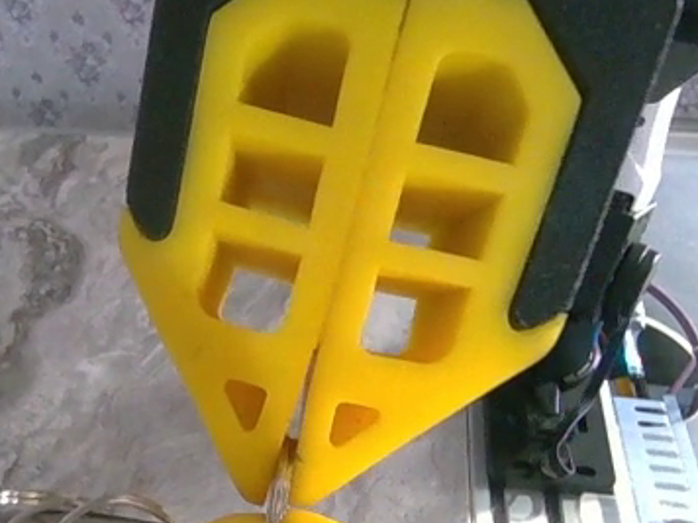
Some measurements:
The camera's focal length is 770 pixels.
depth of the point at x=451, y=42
I'd estimate 3.2 inches.

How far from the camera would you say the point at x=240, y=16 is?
The point at x=240, y=16 sits about 3.2 inches away.

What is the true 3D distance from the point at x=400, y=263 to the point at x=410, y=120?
My estimate is 0.6 inches.

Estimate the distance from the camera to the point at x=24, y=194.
It's about 25.3 inches away.

